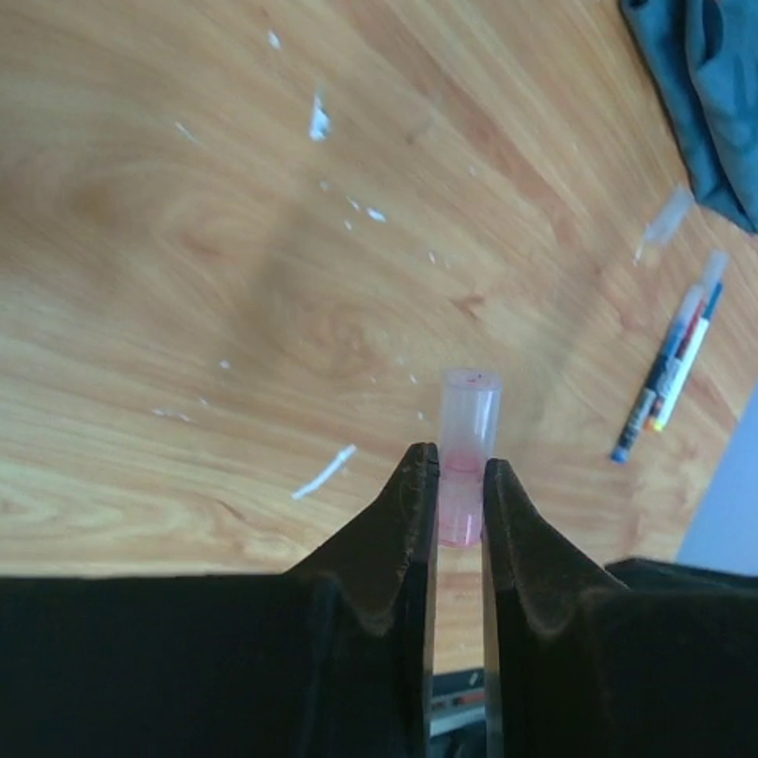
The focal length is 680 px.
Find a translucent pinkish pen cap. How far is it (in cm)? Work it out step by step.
Location: (469, 411)
Edge pixels: (454, 546), (474, 370)
Size in pixels = √((474 - 454)² + (546 - 370)²) = 177 px
Actual size ≈ 3.7 cm
Distance from the camera = focal length × actual size / size in pixels = 680 × 3.7 / 177 = 14.2 cm
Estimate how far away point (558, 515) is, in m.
0.468
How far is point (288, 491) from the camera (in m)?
0.271
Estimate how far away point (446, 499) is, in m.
0.140
